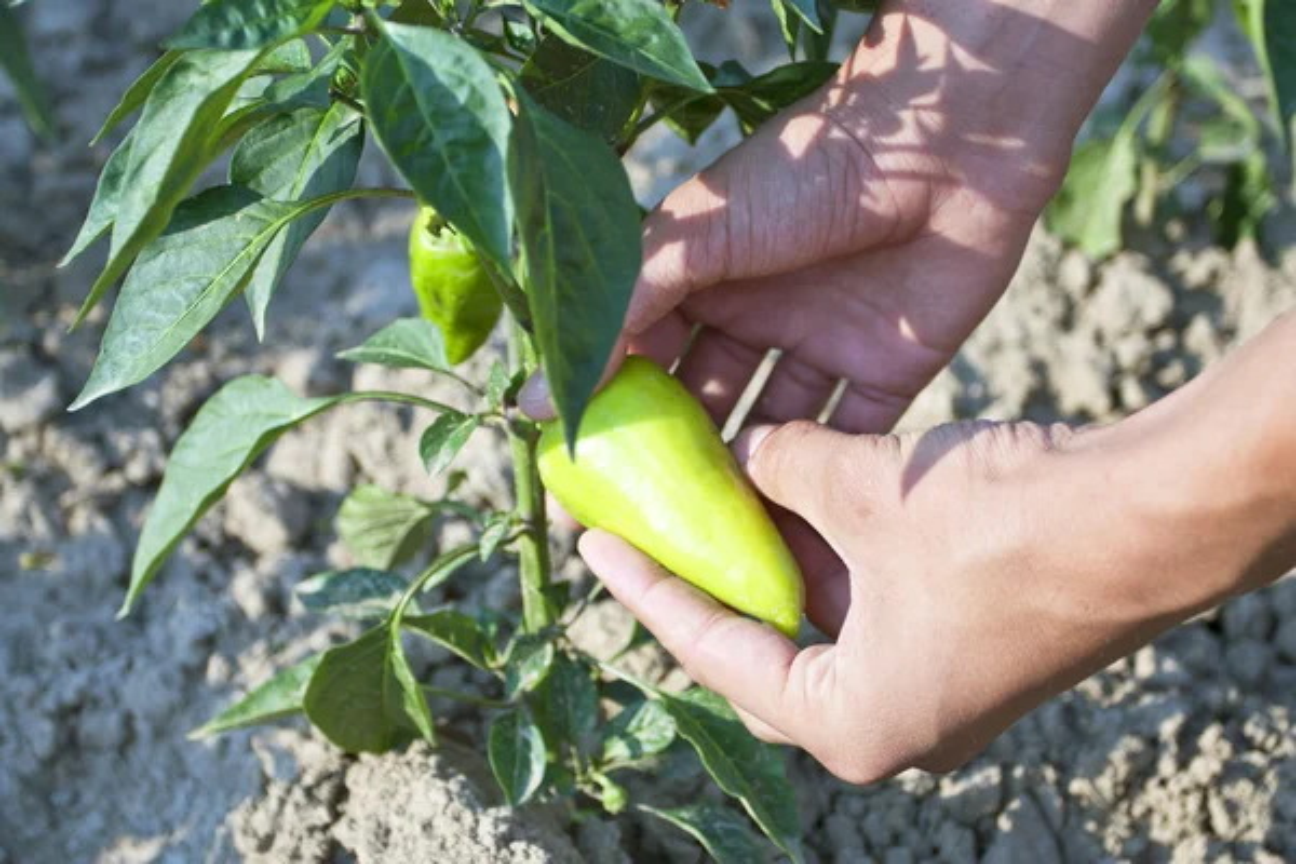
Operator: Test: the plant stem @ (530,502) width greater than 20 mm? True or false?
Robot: false
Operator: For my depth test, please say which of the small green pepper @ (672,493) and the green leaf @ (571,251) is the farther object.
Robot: The small green pepper is the more distant one.
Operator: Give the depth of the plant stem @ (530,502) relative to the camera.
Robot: It's about 705 mm away.
